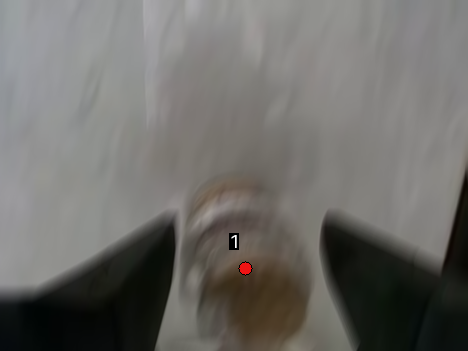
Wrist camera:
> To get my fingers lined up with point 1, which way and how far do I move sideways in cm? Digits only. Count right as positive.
-0.5
